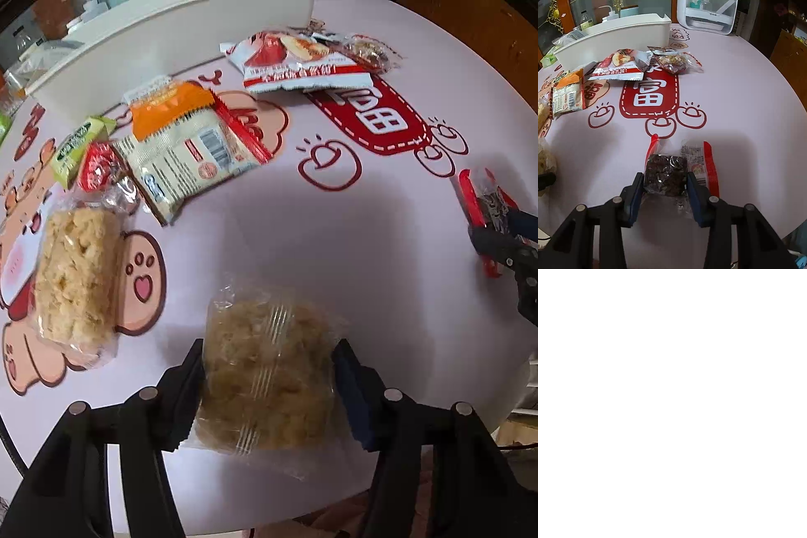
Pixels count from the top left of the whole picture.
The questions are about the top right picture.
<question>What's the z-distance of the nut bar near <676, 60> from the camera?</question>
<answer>~19.3 cm</answer>
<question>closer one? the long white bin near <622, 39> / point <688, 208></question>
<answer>Point <688, 208></answer>
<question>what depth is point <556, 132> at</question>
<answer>~14.7 cm</answer>
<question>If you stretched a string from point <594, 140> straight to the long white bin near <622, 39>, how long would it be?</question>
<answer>~22.7 cm</answer>
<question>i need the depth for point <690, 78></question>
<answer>~21.3 cm</answer>
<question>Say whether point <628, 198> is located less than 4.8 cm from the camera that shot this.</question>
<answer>No</answer>
